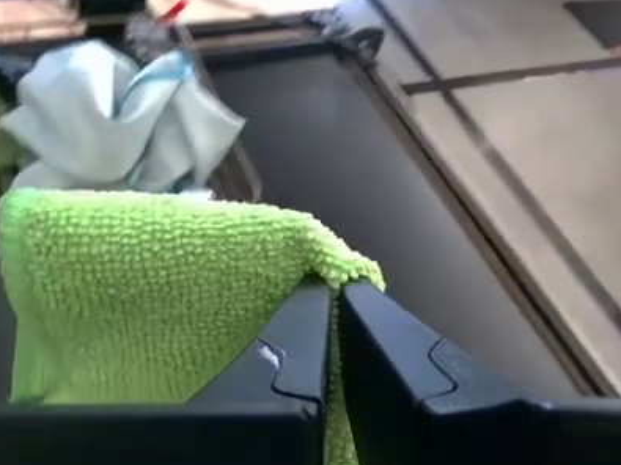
Question: Not the pixel distance, the real one: how far is the point at (338, 22) from the point at (106, 297)? Tell me briefly.
Answer: It's about 80.0 centimetres.

Question: Need to know if the point at (106, 297) is further from the camera than the point at (598, 325). True or false?
Answer: false

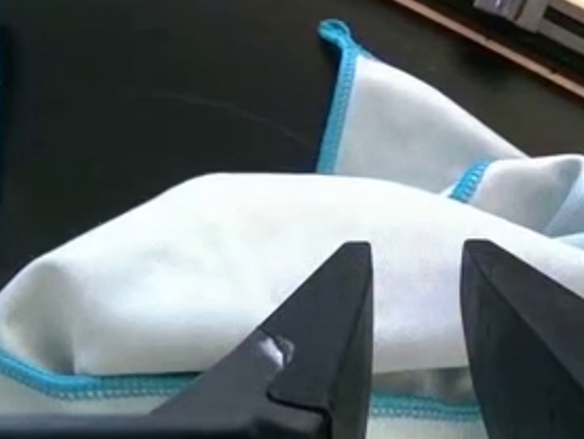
Question: Not the pixel distance, the real one: how far is the point at (146, 163) from the point at (313, 212)? Tell me briefly.
Answer: It's about 7.8 centimetres.

Question: Need to know if the point at (197, 266) is further from the camera than the point at (353, 425). True or false?
Answer: true

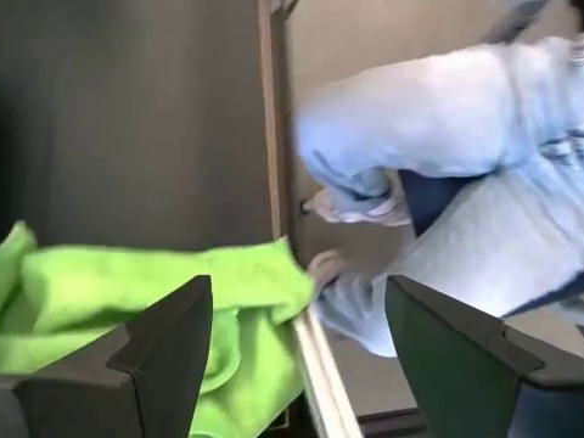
Question: Not the pixel distance, the real one: how far is the point at (557, 262) from the point at (431, 43)? Tell me briefly.
Answer: It's about 115.1 centimetres.

Question: Need to know if the point at (557, 262) is further from the camera than the point at (127, 105). True or false?
Answer: true

